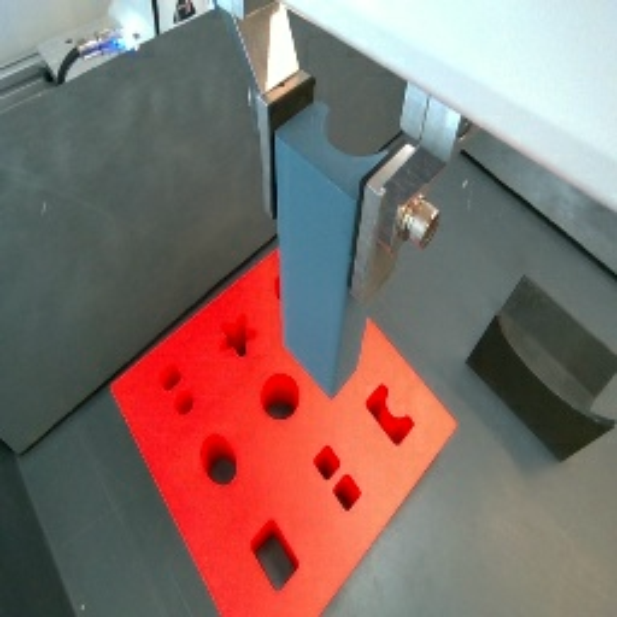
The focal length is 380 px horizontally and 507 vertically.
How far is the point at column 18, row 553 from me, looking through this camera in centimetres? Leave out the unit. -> 29.4
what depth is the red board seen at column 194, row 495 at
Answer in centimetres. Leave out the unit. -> 30.7
